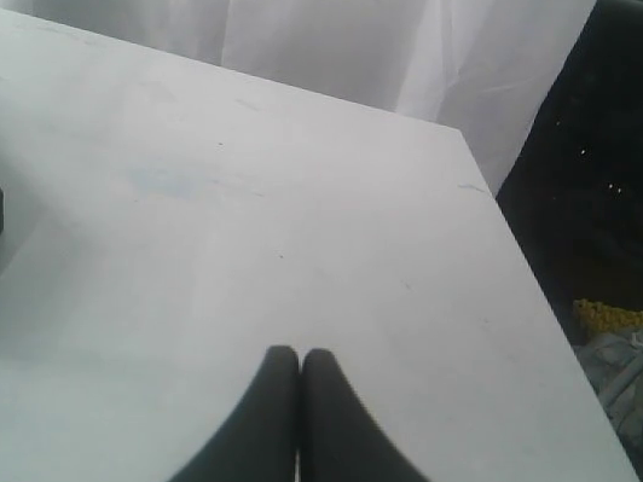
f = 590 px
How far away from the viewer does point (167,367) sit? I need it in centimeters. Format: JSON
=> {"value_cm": 33}
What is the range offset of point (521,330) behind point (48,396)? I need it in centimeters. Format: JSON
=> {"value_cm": 15}
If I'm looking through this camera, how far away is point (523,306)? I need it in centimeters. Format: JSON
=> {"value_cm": 47}
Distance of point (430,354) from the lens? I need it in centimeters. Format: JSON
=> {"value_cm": 39}
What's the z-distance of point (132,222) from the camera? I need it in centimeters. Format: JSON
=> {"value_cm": 42}
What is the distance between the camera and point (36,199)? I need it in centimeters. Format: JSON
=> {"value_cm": 41}
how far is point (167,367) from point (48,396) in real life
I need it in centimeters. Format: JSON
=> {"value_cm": 6}
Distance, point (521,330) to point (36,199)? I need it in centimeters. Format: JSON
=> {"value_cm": 36}
